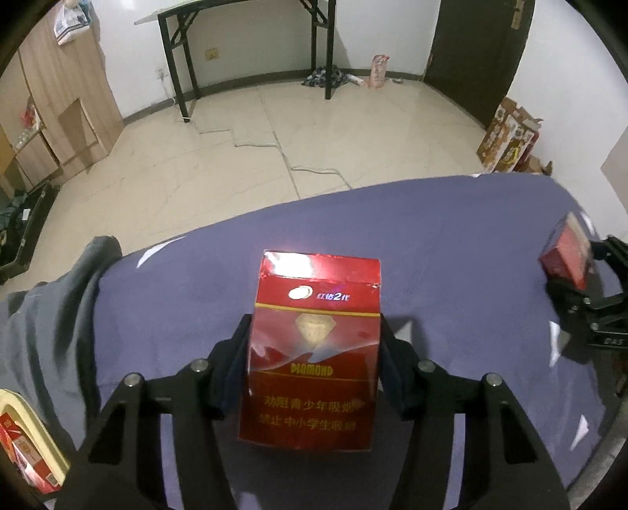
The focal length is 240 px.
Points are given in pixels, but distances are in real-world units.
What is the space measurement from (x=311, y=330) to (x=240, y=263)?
3.36 inches

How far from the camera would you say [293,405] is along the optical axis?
0.080m

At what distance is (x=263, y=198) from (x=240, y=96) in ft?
3.390

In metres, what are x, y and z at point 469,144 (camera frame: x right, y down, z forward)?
(1.035, -0.744, 1.187)

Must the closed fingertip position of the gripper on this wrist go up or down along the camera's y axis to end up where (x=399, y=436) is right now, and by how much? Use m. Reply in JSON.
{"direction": "down", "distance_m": 0.072}

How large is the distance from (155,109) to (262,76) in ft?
2.807

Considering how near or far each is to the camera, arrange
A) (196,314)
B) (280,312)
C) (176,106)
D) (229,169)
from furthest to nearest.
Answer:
(176,106), (229,169), (196,314), (280,312)

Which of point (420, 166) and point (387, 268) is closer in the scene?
point (387, 268)

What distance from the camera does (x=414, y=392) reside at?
6.4 cm

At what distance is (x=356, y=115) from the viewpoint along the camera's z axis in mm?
1200

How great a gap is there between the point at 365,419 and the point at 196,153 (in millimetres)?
1218

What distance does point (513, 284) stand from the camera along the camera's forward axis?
148mm

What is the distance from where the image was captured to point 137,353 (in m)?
0.120

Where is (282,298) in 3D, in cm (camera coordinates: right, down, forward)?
(-1.2, 1.7, 9.7)

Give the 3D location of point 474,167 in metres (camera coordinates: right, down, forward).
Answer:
(0.931, -0.513, 1.064)

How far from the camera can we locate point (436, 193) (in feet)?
0.625

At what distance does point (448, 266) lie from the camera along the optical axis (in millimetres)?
156

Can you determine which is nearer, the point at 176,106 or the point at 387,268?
the point at 387,268

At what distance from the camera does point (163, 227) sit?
2.523ft

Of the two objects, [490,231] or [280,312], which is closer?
[280,312]

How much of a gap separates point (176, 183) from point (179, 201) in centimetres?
13.0

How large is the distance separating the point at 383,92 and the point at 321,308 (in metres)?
1.927

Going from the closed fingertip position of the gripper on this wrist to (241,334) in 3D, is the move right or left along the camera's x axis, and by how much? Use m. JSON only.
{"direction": "left", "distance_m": 0.029}

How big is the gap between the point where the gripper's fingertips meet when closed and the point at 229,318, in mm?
53

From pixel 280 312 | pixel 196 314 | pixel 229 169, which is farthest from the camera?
pixel 229 169

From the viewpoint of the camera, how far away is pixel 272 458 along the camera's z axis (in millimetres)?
98

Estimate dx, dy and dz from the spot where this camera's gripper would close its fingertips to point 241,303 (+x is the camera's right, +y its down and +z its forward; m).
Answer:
(-0.045, -0.005, 0.014)
